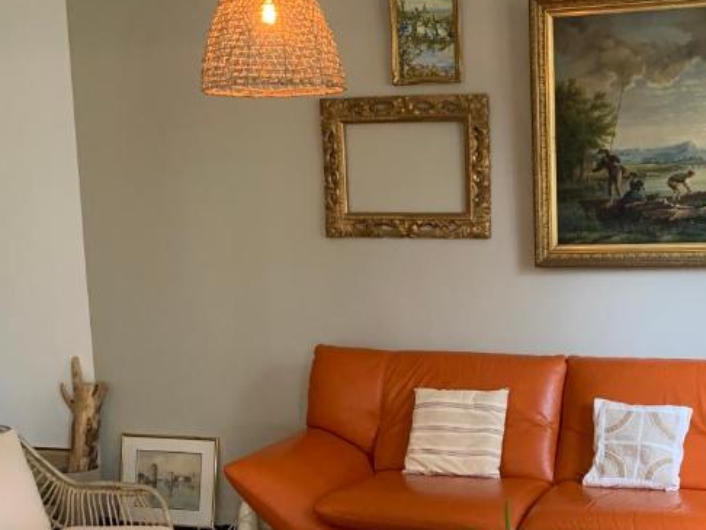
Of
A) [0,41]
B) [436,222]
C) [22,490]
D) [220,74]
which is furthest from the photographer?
[0,41]

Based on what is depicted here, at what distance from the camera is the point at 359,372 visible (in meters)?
4.51

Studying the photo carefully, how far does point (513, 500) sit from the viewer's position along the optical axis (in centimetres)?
368

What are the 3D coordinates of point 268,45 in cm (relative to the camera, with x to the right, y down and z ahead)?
(-23, -61, 313)

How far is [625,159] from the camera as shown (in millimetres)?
4220

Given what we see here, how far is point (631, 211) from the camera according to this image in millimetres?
4226

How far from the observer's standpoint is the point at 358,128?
4.72 metres

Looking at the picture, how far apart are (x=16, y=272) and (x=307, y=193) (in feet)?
5.32

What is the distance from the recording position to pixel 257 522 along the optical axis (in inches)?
195

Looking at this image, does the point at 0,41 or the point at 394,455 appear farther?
the point at 0,41

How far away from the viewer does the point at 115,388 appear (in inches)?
210

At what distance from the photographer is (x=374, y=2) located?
4.66m

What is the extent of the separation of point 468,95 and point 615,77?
24.5 inches

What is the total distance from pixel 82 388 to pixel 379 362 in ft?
5.36

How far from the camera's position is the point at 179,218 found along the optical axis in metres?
5.09

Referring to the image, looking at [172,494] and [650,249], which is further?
[172,494]

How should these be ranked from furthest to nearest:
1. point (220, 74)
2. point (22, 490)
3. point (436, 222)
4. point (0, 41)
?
point (0, 41), point (436, 222), point (22, 490), point (220, 74)

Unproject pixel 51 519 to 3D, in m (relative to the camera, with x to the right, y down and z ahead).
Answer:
(-1.11, 0.95, 4.05)

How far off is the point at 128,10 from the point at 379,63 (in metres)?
1.25

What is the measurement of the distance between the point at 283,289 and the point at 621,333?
156 centimetres

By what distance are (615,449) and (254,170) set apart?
210 cm

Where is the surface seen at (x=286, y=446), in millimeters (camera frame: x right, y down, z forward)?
(-261, 724, 4234)

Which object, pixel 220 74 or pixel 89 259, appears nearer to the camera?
pixel 220 74
